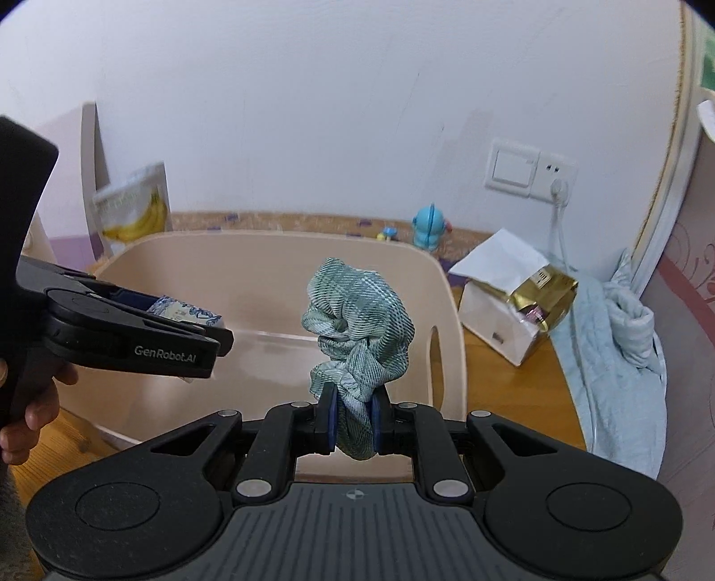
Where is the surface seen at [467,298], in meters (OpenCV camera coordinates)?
(0.127, -0.018, 0.362)

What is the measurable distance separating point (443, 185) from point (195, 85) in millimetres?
487

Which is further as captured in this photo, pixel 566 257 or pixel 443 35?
pixel 566 257

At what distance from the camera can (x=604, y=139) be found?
1.365ft

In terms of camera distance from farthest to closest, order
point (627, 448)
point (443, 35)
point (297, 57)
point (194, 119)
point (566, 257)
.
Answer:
point (566, 257)
point (194, 119)
point (297, 57)
point (443, 35)
point (627, 448)

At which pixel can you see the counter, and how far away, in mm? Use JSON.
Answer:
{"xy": [505, 385], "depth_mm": 316}

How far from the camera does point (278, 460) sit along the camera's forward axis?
0.067 m

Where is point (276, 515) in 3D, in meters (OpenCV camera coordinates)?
(-0.013, 0.035, 0.049)

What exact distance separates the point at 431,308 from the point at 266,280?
6.22 inches

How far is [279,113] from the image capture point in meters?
0.479

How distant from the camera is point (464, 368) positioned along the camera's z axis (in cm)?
17.6

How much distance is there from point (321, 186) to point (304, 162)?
0.053 meters

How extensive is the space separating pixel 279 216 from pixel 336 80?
0.268 metres

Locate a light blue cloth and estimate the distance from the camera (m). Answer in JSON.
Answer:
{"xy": [626, 349], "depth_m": 0.410}

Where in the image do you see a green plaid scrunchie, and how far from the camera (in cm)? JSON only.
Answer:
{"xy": [360, 333], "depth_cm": 12.2}

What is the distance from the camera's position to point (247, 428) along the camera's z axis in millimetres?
85

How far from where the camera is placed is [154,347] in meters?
0.129

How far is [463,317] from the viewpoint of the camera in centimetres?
37.8

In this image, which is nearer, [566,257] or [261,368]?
[261,368]

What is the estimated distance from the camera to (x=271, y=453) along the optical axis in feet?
0.227
